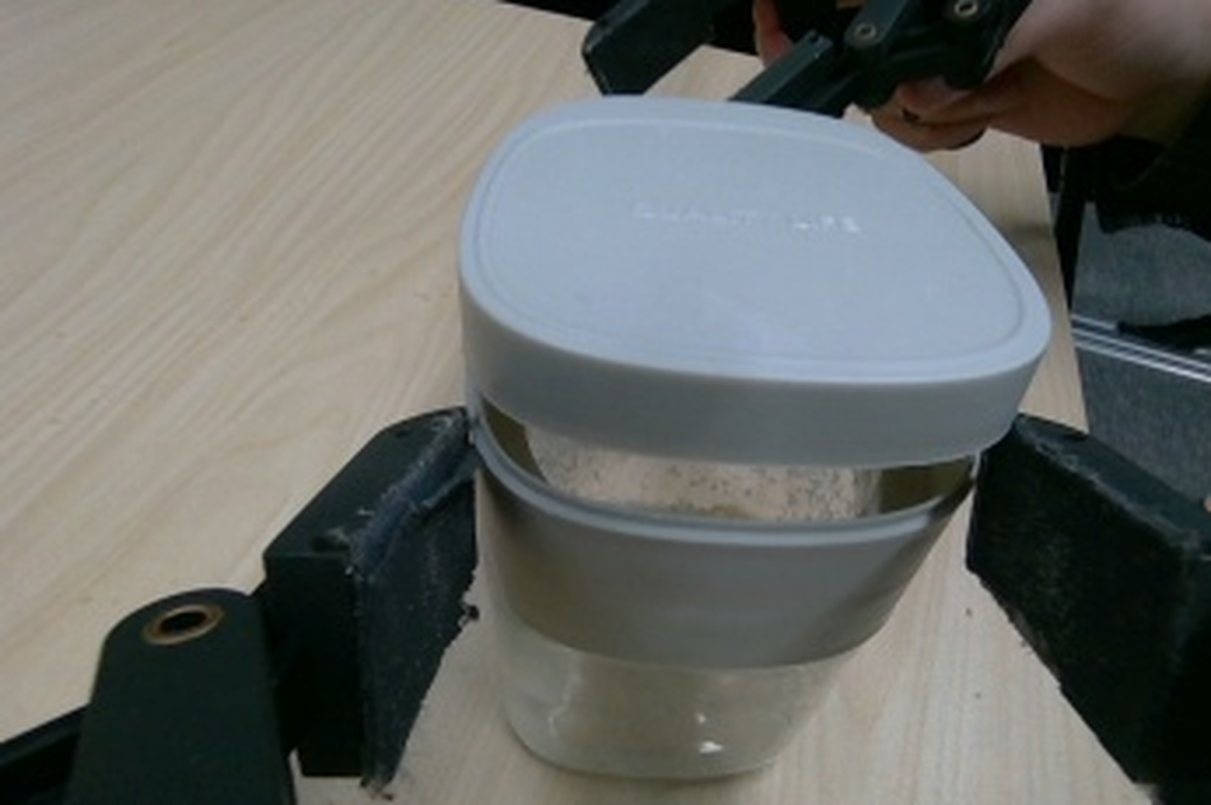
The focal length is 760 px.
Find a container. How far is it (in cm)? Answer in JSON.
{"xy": [757, 316], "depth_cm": 7.7}
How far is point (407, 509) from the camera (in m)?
0.076
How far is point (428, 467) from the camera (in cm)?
8.1
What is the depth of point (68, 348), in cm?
23.3
